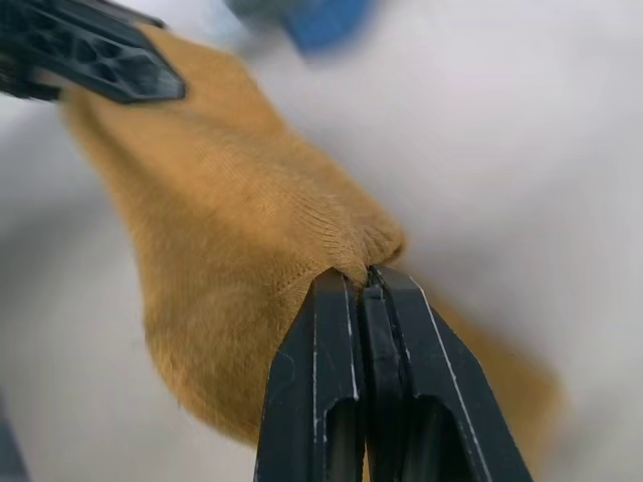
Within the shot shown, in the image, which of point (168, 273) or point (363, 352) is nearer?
point (363, 352)

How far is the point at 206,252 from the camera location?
109mm

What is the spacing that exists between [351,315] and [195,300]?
46 millimetres

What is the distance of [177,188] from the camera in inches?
4.76

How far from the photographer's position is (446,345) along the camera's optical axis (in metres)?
0.064

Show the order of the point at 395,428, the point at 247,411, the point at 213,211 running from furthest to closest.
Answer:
the point at 213,211
the point at 247,411
the point at 395,428

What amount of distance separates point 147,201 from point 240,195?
32 mm

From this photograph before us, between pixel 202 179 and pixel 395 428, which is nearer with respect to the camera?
pixel 395 428

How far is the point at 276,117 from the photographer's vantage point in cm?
13.5

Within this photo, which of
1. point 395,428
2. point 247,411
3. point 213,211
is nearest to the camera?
point 395,428

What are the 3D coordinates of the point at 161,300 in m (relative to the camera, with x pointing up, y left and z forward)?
(-0.015, 0.038, 0.098)

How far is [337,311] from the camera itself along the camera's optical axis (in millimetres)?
70

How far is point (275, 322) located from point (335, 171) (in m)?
0.051

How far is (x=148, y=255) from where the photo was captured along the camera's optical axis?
0.109 meters

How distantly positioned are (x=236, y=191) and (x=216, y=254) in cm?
1.9

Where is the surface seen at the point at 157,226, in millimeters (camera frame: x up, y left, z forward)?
(4, 46, 115)

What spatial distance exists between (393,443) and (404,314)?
0.80 inches

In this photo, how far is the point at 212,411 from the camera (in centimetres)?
8.3

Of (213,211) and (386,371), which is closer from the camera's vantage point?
(386,371)

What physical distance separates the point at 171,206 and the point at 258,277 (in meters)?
0.038

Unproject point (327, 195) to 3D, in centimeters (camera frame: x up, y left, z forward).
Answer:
(1.1, -0.3, 10.1)

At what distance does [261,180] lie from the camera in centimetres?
10.9

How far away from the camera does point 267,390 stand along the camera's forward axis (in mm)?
58
